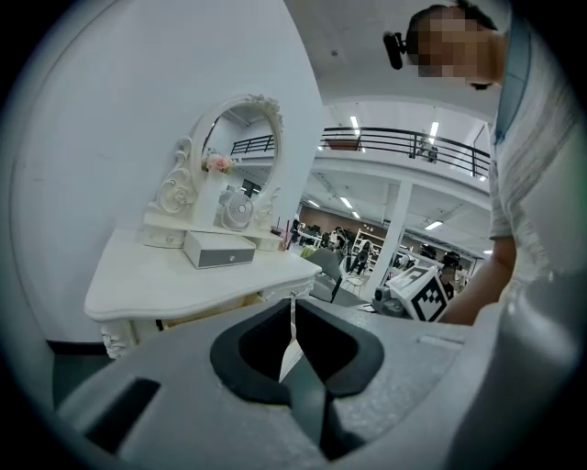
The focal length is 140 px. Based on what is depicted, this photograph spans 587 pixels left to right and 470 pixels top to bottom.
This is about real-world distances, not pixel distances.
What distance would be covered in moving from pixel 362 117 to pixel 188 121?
5.53 m

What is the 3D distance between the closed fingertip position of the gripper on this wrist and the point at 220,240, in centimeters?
46.9

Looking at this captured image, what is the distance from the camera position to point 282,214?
3.459ft

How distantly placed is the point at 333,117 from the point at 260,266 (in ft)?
19.61

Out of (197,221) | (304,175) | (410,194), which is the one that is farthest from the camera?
(410,194)

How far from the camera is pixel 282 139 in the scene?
78.1 centimetres

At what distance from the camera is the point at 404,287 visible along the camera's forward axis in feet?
0.50

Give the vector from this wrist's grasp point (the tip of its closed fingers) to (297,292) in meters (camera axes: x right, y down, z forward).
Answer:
(0.013, 0.262, 0.576)

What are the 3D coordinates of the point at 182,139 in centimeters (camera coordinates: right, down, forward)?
(-44.6, -36.9, 40.3)

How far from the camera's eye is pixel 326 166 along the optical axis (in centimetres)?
329.1

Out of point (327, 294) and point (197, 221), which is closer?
point (197, 221)

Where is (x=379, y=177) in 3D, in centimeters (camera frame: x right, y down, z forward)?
(185.9, -118.2, 261.3)

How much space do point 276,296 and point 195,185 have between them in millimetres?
588

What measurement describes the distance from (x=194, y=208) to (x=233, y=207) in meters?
0.17

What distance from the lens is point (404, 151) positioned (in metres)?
2.61

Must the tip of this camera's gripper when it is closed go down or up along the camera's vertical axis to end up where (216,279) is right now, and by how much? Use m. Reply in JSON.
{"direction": "down", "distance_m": 0.088}

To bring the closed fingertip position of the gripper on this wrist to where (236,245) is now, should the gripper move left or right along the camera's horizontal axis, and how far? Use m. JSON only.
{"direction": "left", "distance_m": 0.226}

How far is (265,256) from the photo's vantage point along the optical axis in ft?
2.41

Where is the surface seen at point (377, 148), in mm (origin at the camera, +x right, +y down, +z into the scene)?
(2077, -2078, 2814)

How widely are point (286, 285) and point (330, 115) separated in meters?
6.03

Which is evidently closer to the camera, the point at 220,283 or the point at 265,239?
the point at 220,283

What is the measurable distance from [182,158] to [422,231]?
5972 mm

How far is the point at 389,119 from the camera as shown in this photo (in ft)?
10.29

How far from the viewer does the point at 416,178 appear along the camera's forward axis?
2072 millimetres

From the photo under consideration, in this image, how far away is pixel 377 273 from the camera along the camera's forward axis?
2484 millimetres

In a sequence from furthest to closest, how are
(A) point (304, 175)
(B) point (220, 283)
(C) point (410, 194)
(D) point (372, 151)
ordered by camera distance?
(D) point (372, 151) > (C) point (410, 194) > (A) point (304, 175) > (B) point (220, 283)

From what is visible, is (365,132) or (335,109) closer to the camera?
(365,132)
